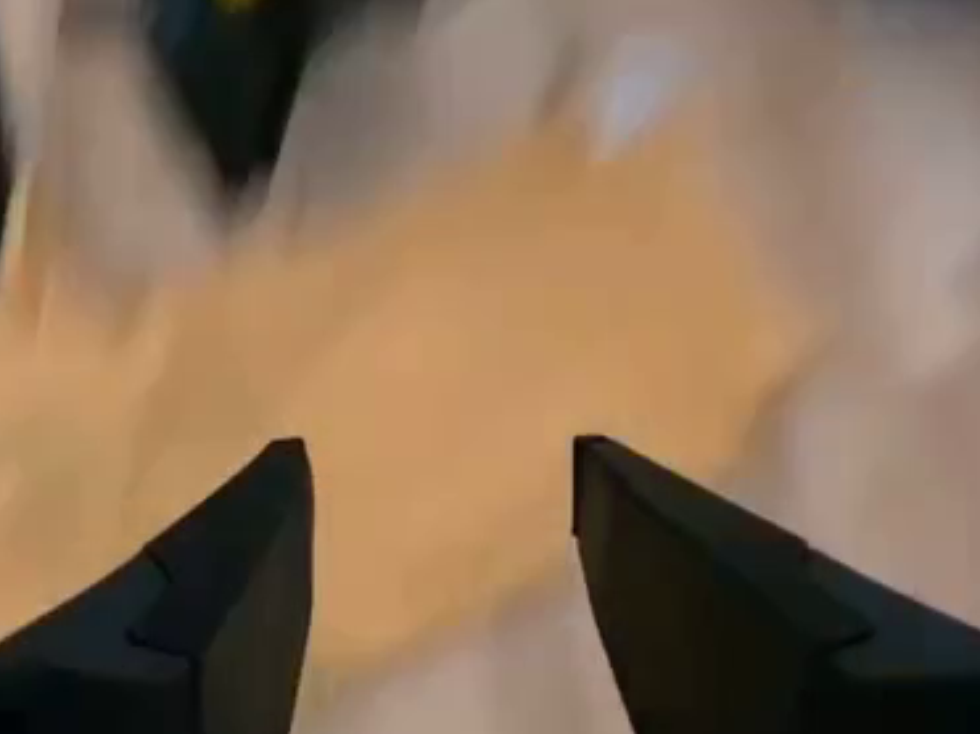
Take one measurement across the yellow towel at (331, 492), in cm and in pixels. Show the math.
Real size ≈ 20.1 cm
Edges: (295, 237), (357, 669)
Size in pixels = √((357 - 295)² + (669 - 237)²) = 436 px
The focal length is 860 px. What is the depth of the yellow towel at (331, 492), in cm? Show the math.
Depth = focal length · real size / size in pixels = 860 · 20.1 / 436 = 39.6 cm
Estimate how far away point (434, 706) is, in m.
0.370
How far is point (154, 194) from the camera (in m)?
0.425
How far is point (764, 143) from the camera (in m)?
0.428
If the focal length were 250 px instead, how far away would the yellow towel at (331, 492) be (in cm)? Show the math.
Depth = focal length · real size / size in pixels = 250 · 20.1 / 436 = 11.5 cm
